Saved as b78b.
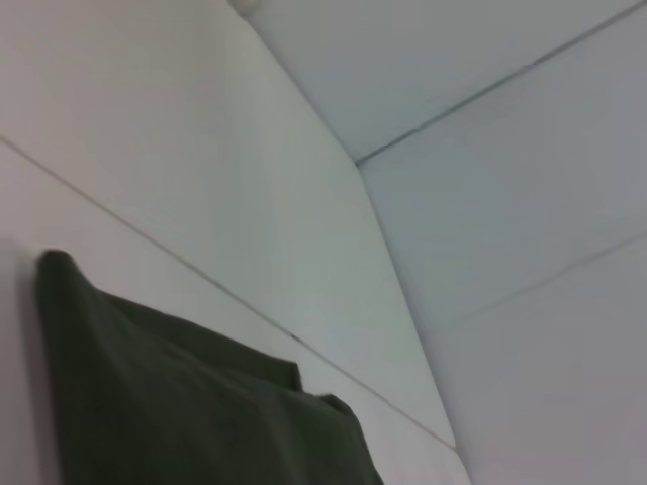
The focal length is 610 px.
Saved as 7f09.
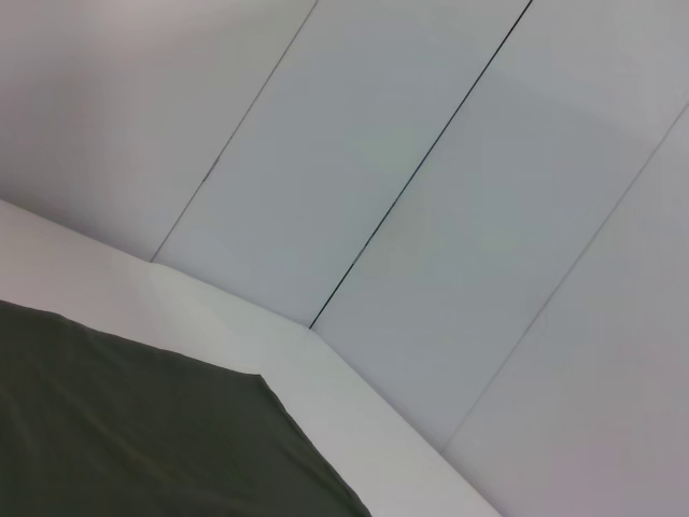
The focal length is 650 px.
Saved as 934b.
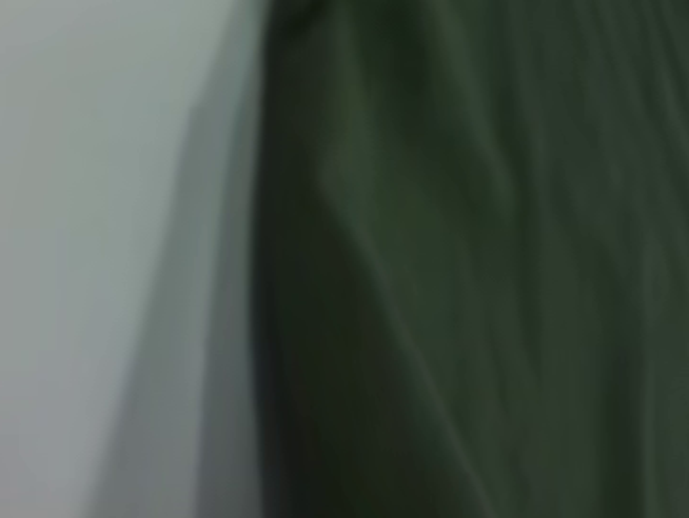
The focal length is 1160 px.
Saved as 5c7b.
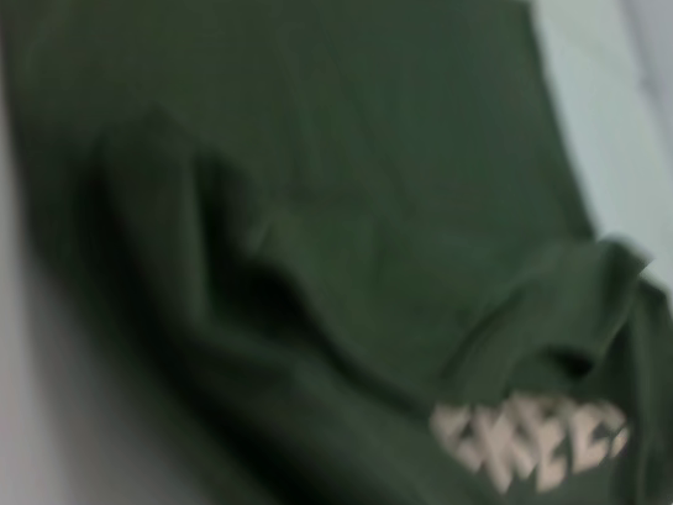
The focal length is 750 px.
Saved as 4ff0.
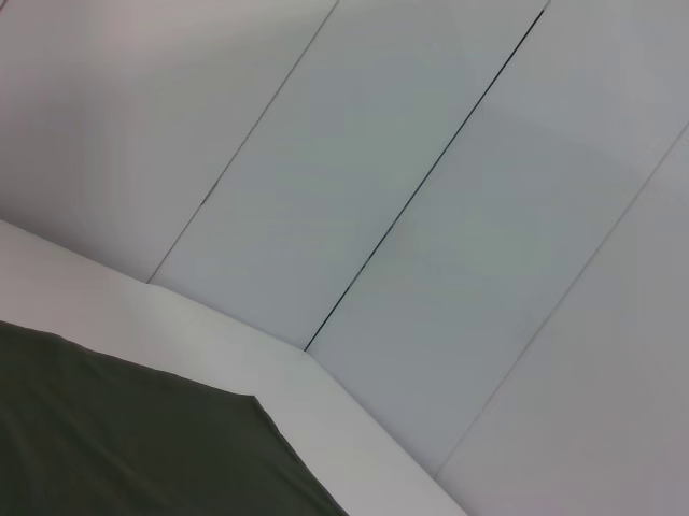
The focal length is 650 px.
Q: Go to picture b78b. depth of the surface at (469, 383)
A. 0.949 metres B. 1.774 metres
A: A
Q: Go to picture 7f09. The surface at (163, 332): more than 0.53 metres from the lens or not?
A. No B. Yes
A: B
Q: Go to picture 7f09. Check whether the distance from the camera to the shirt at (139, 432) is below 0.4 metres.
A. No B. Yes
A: A
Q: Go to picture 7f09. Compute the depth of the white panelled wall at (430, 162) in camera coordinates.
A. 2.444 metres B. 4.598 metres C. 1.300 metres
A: C
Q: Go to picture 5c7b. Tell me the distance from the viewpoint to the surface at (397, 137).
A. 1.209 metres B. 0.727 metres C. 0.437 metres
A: C
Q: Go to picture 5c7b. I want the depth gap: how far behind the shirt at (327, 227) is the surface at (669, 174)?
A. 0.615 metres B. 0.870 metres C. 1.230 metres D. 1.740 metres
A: A
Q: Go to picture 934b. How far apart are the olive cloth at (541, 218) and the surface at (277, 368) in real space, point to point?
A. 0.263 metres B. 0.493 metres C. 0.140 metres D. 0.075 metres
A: C
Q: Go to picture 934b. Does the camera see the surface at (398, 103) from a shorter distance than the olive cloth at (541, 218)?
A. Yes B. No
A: A
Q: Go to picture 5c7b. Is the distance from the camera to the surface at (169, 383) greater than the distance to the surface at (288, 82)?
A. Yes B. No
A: B
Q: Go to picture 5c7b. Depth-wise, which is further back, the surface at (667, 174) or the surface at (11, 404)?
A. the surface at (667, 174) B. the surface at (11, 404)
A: A
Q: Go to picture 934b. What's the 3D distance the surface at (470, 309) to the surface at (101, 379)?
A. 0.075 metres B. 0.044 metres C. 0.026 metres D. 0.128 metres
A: D
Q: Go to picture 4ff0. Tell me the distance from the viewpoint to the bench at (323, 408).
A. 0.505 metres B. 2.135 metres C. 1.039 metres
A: C
